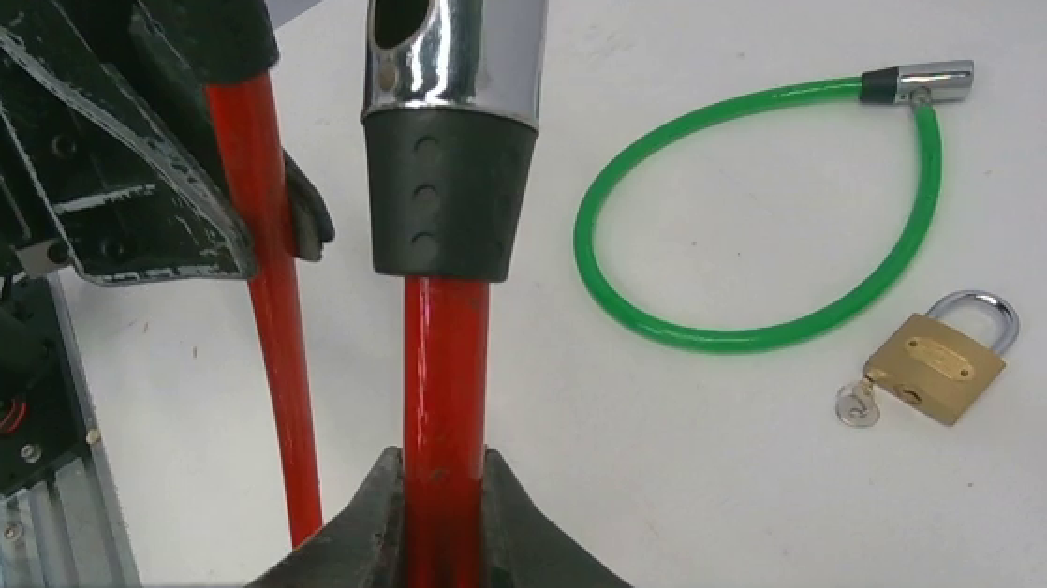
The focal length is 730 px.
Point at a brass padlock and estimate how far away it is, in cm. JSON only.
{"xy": [933, 367], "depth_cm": 35.3}
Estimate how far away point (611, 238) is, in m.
0.465
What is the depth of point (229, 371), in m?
0.499
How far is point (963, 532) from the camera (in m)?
0.330
